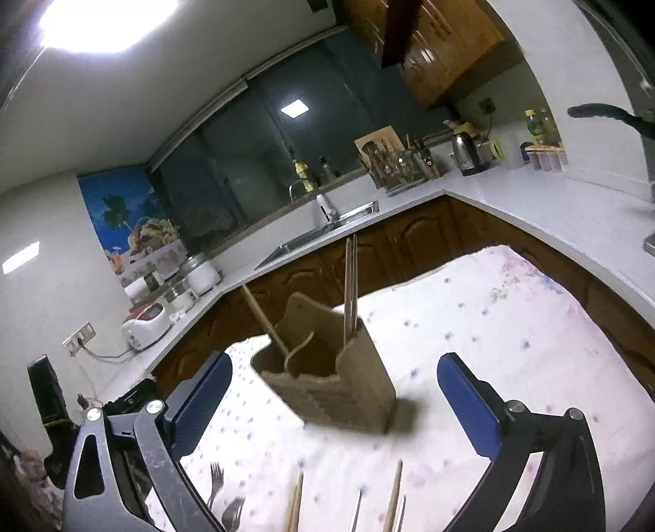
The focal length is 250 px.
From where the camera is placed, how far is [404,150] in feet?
4.417

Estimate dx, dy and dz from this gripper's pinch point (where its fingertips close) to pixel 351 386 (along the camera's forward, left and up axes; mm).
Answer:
(103, -18, -69)

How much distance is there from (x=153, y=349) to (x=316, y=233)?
1.199m

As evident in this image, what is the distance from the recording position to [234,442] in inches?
13.54

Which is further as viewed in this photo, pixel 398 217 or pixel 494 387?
pixel 398 217

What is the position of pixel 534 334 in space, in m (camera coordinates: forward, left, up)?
(0.250, -0.271, -0.073)

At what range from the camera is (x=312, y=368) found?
285 millimetres

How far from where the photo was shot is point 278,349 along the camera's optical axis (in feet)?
1.083

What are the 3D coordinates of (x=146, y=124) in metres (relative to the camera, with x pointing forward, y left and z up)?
(1.267, 1.447, 1.210)

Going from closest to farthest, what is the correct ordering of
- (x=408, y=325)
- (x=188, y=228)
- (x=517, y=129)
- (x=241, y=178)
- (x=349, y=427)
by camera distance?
(x=349, y=427)
(x=408, y=325)
(x=517, y=129)
(x=241, y=178)
(x=188, y=228)

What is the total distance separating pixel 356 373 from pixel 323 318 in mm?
76

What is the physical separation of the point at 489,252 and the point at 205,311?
4.492ft

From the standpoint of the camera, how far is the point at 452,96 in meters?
1.095

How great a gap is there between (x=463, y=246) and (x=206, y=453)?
1308 mm

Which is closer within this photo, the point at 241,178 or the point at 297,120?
the point at 297,120

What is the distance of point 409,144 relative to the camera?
52.87 inches

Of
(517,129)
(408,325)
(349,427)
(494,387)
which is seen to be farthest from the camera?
(517,129)

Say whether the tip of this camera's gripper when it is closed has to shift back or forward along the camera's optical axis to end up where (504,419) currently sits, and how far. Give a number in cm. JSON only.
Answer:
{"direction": "back", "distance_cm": 7.3}

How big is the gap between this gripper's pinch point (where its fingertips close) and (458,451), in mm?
201

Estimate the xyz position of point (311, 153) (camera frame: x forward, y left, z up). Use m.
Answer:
(1.701, 0.155, 0.938)

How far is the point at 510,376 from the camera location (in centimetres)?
22.9

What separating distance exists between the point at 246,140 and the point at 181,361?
65.97 inches

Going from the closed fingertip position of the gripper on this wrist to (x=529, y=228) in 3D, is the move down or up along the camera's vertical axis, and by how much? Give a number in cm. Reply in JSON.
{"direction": "up", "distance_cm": 14.3}

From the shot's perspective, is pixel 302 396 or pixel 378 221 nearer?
pixel 302 396

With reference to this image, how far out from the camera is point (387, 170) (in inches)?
54.68

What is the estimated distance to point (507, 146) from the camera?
0.757 meters

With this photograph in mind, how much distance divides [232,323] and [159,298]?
604mm
